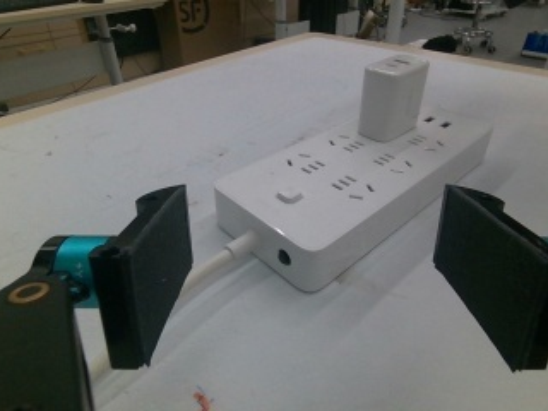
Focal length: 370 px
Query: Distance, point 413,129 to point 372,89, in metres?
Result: Point 372,89 lies at a distance from point 413,129 of about 0.055 m.
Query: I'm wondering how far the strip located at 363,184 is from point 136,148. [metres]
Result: Straight-line distance, point 136,148 to the strip located at 363,184: 0.209 m.
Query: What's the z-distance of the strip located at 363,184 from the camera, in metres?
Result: The strip located at 363,184 is at a depth of 0.222 m.
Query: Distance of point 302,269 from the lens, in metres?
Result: From the lens, point 302,269 is about 0.186 m away.
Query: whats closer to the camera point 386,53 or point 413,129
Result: Of point 386,53 and point 413,129, the camera is closer to point 413,129.
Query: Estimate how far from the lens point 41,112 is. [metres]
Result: The camera is separated from point 41,112 by 0.402 m.
